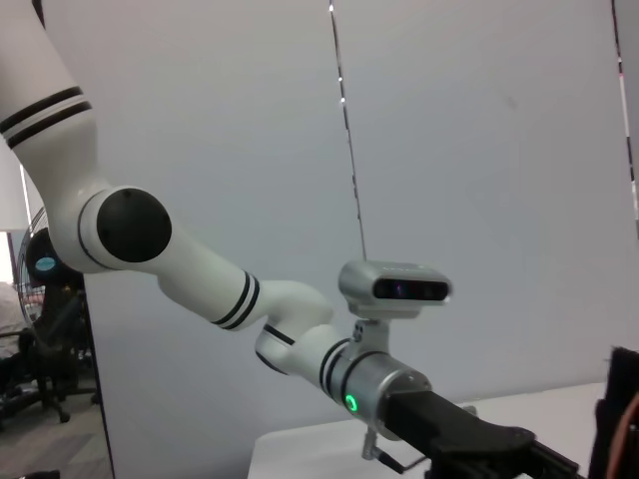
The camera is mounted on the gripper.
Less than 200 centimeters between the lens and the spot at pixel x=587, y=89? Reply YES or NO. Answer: YES.
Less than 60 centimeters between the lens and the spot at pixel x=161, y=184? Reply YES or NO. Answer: NO.
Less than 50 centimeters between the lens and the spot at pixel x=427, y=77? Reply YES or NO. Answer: NO.
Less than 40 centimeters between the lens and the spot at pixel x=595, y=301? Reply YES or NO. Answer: NO.
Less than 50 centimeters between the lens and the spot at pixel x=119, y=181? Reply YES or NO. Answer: NO.
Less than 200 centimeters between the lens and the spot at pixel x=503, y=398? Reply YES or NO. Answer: YES.
